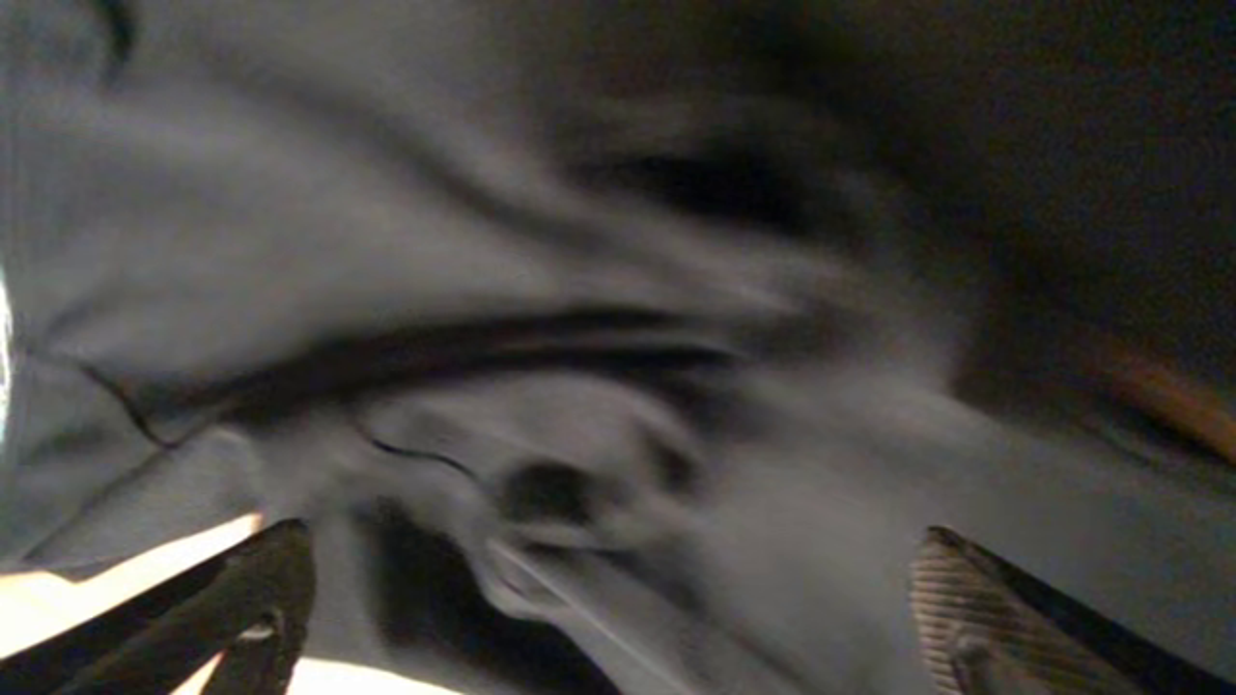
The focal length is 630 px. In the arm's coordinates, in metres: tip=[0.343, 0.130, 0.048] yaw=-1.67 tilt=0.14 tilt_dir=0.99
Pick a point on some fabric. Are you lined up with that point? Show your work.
Fabric: pixel (593, 296)
Spot straight below the gripper: (643, 404)
Gap right in the image ≈ -0.012 m
Gap up in the image ≈ 0.027 m
Image right, in the arm's axes = (cos(yaw), sin(yaw)) = (cos(-1.67), sin(-1.67)) = (-0.099, -0.995)
Image up, in the arm's axes = (-sin(yaw), cos(yaw)) = (0.995, -0.099)
Move = gap right × image right + gap up × image up = -0.012 × (-0.099, -0.995) + 0.027 × (0.995, -0.099) = (0.028, 0.009) m
Goal = tip + move = (0.343, 0.130) + (0.028, 0.009) = (0.371, 0.139) m
Length of the move = √(0.028² + 0.009²) = 0.029 m
Lined up (within 0.02 m)? 0.029 ≥ 0.02, so no
